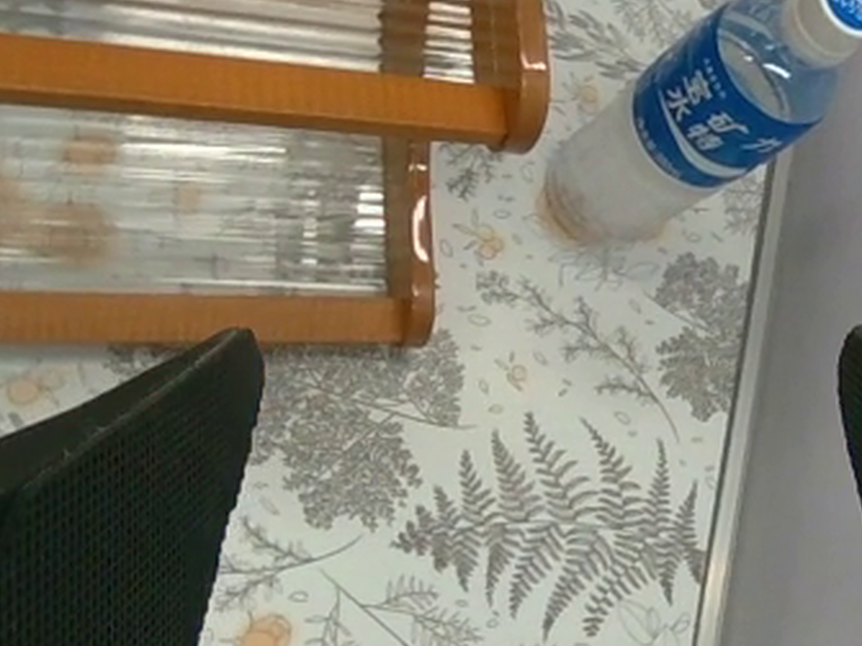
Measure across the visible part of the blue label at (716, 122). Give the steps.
True span: about 5.9 cm
Endpoints: (665, 55), (750, 168)
Apparent span = sqrt((750 - 665)^2 + (168 - 55)^2) = 141 px
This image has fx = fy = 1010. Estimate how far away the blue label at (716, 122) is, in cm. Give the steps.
Distance from the camera = focal length * true span / apparent span = 1010 * 5.9 / 141 = 42.3 cm
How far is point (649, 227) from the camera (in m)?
0.507
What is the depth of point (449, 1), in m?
0.412
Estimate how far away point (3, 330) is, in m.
0.385
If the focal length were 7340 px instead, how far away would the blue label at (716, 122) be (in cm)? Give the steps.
Distance from the camera = focal length * true span / apparent span = 7340 * 5.9 / 141 = 307.1 cm
